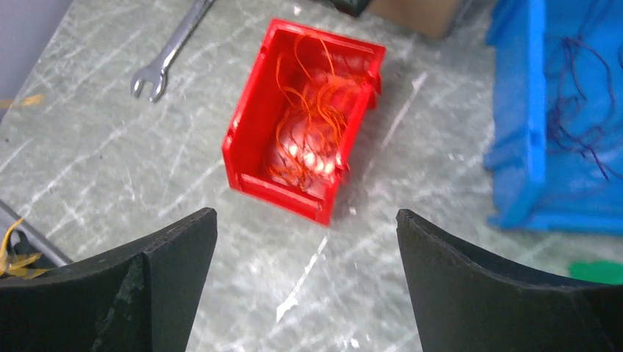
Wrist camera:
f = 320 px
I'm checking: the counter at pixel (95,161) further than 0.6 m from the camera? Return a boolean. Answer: false
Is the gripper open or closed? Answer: The gripper is open.
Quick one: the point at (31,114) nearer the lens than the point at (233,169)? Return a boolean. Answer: false
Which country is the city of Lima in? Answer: Peru
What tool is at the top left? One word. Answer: Wrench
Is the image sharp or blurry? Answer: The image is somewhat soft and blurry.
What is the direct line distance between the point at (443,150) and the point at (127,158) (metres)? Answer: approx. 0.398 m
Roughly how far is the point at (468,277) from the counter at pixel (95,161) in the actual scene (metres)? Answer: approx. 0.493 m
